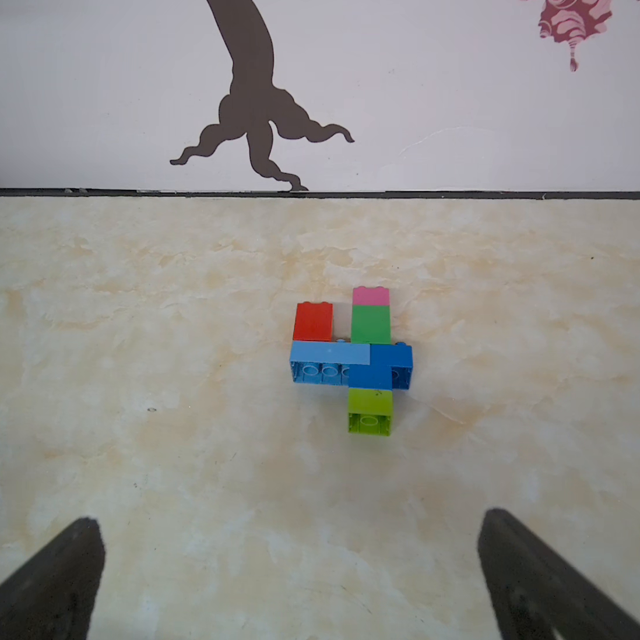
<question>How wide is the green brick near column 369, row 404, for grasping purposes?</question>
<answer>About 3 cm</answer>
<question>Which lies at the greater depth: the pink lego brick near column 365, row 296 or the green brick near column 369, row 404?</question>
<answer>The pink lego brick</answer>
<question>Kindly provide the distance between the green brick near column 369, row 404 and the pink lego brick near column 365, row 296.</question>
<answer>About 10 cm</answer>
